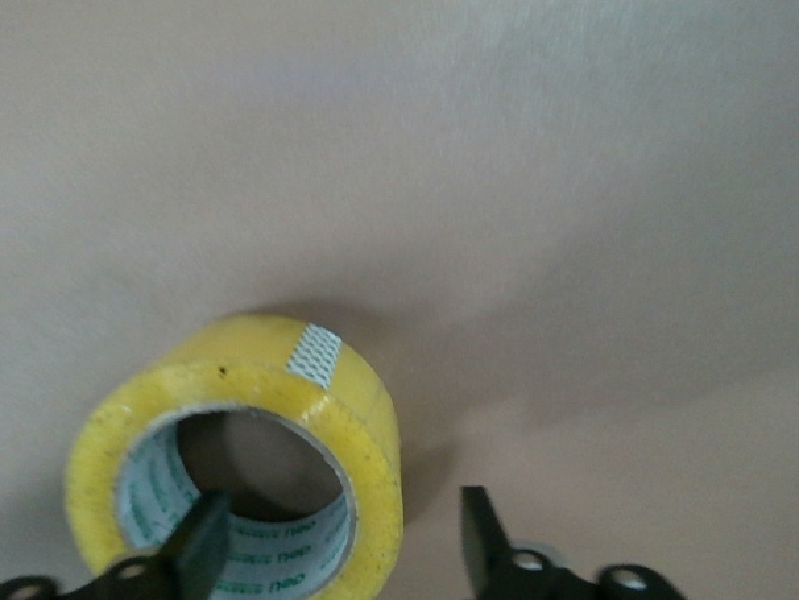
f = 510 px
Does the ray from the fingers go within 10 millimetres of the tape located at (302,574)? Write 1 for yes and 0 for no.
0
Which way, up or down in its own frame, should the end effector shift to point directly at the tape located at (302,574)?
down
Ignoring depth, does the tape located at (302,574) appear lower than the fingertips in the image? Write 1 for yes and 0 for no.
1
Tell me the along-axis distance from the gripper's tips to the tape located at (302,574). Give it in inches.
0.3 inches
